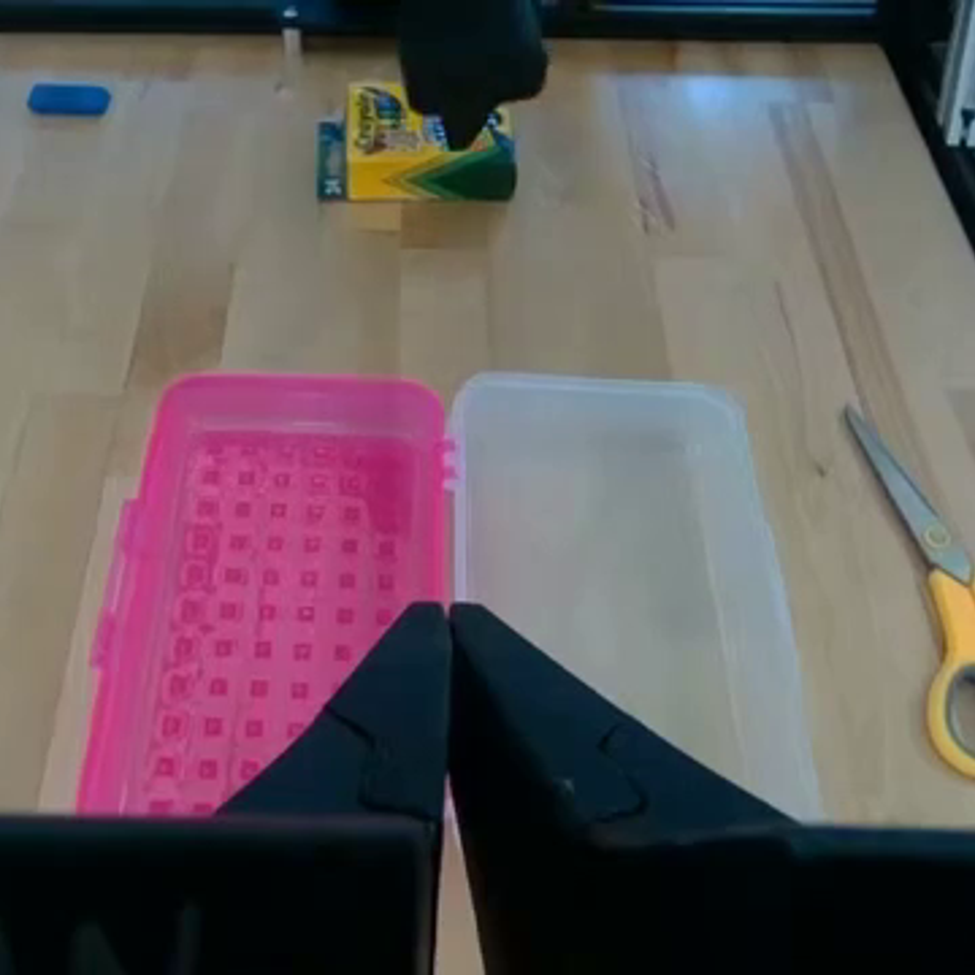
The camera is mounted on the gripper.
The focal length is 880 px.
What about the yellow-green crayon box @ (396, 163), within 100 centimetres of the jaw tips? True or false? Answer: True.
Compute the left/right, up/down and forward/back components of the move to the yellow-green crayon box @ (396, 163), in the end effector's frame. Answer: Right 0.6 centimetres, then up 6.3 centimetres, then forward 44.0 centimetres.
